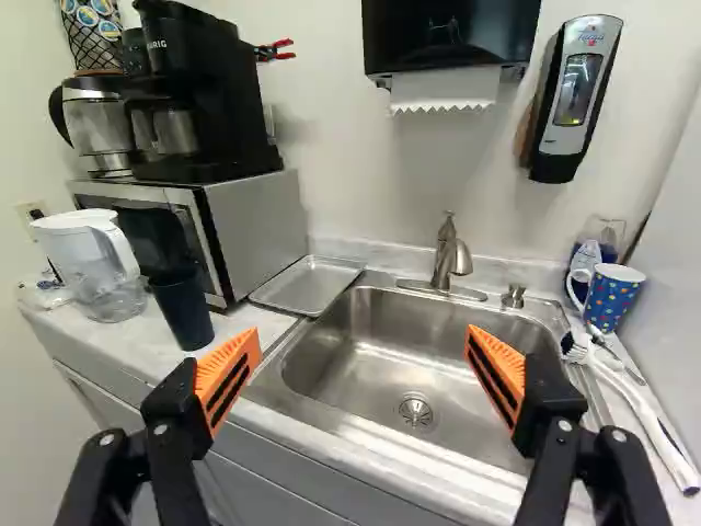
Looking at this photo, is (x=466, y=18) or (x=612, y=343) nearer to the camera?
(x=466, y=18)

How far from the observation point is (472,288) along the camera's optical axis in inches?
28.60

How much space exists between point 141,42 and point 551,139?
0.819 m

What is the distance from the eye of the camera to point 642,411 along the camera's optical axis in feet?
1.271

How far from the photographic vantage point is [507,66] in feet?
1.357

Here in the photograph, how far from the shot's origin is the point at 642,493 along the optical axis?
78 mm

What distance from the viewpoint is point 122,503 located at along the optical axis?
0.301 feet

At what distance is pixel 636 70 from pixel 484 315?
1.879ft

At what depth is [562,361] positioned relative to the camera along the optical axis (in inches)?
19.49

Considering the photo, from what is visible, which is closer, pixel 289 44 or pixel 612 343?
pixel 612 343

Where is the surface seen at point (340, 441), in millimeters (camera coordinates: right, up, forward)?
(-31, -246, 379)

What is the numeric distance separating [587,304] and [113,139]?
3.864ft

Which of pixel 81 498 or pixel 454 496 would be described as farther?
pixel 454 496

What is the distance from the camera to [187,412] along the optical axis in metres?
0.108

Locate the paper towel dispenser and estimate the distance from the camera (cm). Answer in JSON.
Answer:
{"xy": [447, 56], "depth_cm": 41.4}

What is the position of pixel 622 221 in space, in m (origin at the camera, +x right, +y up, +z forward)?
(0.599, 0.119, 0.583)

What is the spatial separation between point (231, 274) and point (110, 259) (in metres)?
0.238

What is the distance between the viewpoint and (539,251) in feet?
2.265

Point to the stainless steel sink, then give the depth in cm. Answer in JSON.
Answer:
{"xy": [379, 319], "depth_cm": 76.5}
